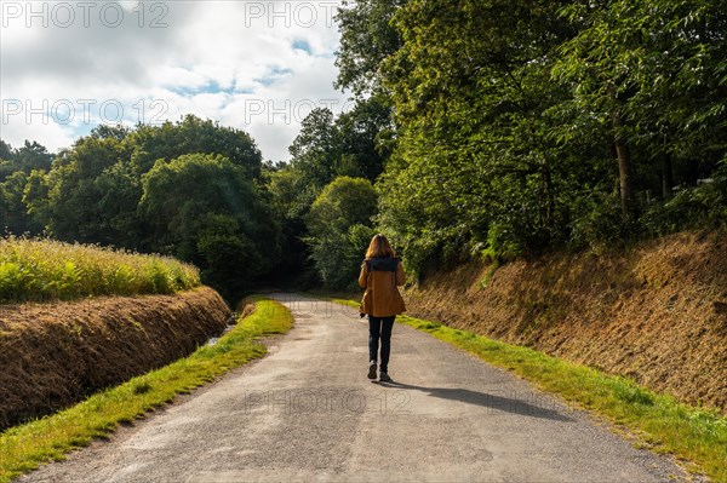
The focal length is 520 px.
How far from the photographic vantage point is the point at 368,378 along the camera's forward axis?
8.61 meters

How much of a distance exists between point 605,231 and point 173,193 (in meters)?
50.2

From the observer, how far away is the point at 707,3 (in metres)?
7.75

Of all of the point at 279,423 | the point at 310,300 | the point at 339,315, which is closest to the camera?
the point at 279,423

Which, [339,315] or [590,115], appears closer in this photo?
[590,115]

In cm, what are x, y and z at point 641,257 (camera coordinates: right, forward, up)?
(629, 1170, -36)

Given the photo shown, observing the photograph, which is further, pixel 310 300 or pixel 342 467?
pixel 310 300

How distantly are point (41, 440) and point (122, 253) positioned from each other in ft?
50.1

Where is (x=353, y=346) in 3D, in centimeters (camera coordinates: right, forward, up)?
(-26, 1292, -264)

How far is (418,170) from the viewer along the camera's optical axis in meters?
20.5

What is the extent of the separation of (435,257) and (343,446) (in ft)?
74.6

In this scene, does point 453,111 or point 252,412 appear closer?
point 252,412

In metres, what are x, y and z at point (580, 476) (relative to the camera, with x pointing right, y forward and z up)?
(1.82, 4.32, -1.97)

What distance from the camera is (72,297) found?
38.8 ft

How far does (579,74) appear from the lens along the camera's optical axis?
428 inches

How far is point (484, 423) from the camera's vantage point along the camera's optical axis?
5910 millimetres

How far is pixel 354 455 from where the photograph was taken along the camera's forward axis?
15.7 ft

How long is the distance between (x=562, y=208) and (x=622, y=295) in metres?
5.42

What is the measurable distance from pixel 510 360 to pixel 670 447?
546 cm

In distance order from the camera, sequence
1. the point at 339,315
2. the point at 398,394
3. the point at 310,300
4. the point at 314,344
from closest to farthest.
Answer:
1. the point at 398,394
2. the point at 314,344
3. the point at 339,315
4. the point at 310,300

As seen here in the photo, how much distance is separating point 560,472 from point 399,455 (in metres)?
1.39

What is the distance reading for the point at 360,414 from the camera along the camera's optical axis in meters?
6.26

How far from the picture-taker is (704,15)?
27.0ft
